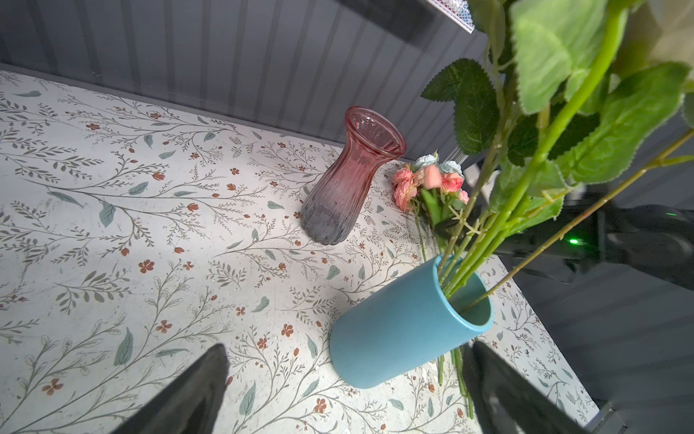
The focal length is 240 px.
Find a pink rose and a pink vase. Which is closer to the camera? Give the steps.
Pink rose: pixel (406, 192), depth ≈ 61.2 cm
Pink vase: pixel (326, 220), depth ≈ 41.3 cm
Compare the depths: 41.3 < 61.2
Closer: pink vase
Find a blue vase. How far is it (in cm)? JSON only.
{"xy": [406, 326], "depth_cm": 23.5}
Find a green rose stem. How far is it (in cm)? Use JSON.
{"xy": [608, 49], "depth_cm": 8.4}
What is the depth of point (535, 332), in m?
0.590
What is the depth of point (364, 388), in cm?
33.0
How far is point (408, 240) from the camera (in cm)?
57.8
